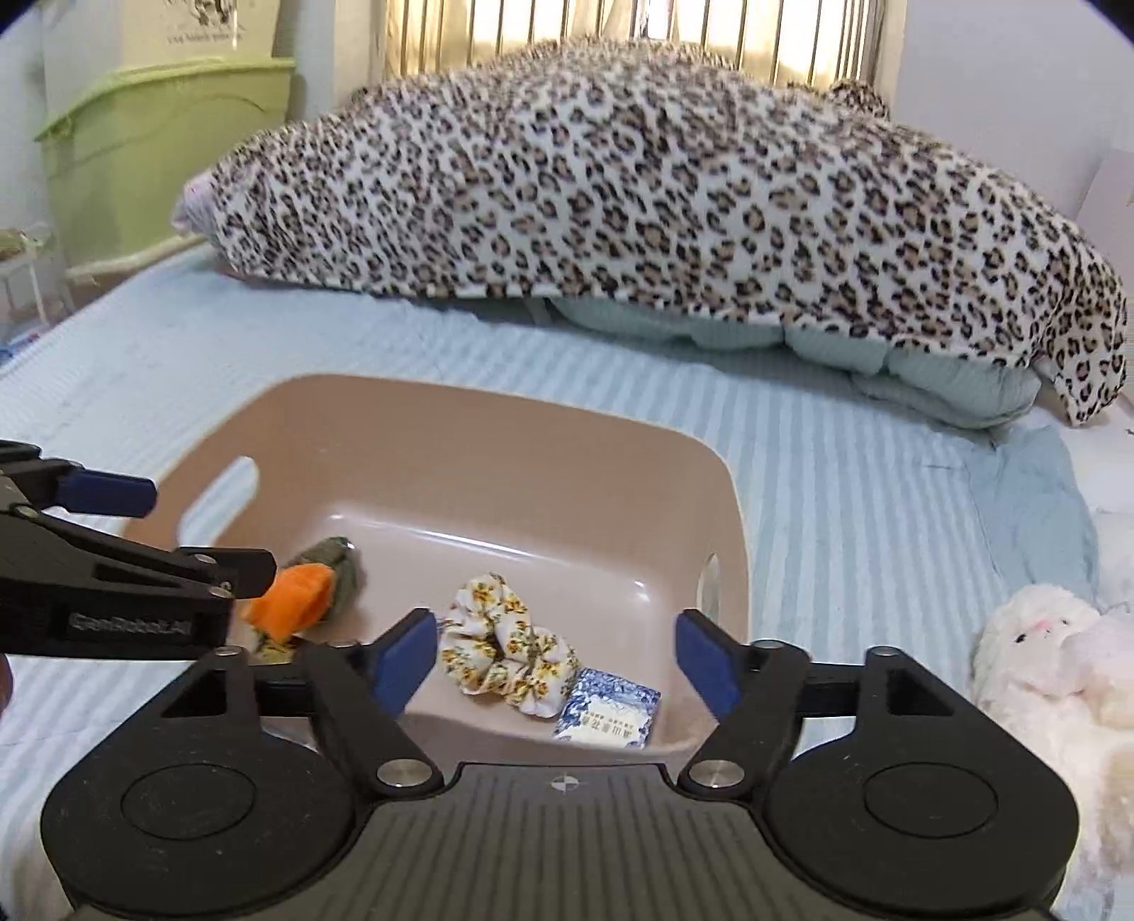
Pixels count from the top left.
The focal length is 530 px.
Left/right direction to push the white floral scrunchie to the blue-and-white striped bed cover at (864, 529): right.
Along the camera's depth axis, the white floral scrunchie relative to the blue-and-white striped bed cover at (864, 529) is closer.
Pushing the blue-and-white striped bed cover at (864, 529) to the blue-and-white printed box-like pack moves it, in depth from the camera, closer
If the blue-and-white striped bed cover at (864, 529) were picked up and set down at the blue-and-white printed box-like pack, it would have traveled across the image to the left.
